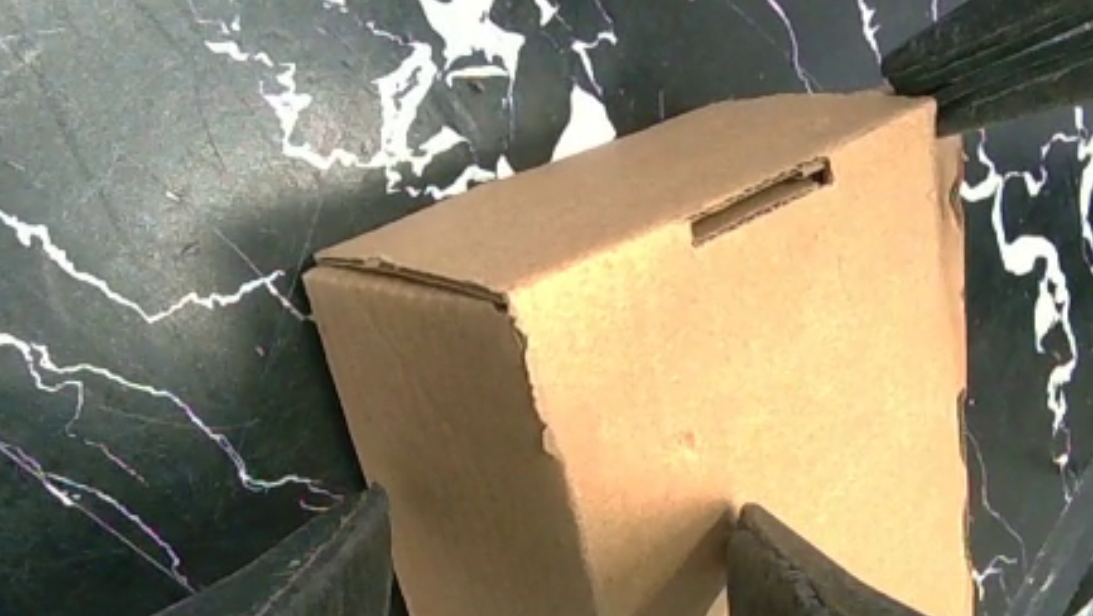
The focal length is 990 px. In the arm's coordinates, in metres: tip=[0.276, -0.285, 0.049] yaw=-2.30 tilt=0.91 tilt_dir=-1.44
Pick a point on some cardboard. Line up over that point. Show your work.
Cardboard: pixel (692, 319)
Going straight down, the gripper lands at: (552, 526)
Error right in the picture ~ 0.008 m
Error up in the picture ~ 0.033 m
Picture right, in the arm's axes = (cos(yaw), sin(yaw)) = (cos(-2.30), sin(-2.30)) = (-0.666, -0.746)
Picture up, in the arm's axes = (-sin(yaw), cos(yaw)) = (0.746, -0.666)
Move = error right * picture right + error up * picture up = 0.008 * (-0.666, -0.746) + 0.033 * (0.746, -0.666) = (0.019, -0.028) m
Goal = tip + move = (0.276, -0.285) + (0.019, -0.028) = (0.295, -0.313) m
Distance to move = sqrt(0.019**2 + (-0.028)**2) = 0.034 m
Lined up before moving (within 0.02 m)? 0.034 >= 0.02, so no
